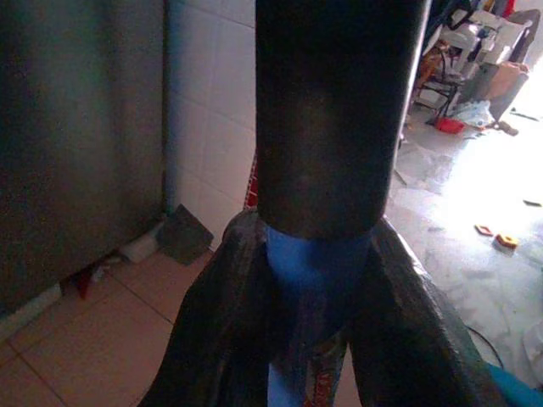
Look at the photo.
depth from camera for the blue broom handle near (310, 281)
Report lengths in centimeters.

6.4 cm

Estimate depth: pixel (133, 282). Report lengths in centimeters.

93.3 cm

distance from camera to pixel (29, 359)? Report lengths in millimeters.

752 mm

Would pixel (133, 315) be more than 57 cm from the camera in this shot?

yes

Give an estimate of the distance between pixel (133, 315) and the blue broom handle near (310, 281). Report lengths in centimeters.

92.1 cm

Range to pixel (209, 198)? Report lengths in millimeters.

1017 mm

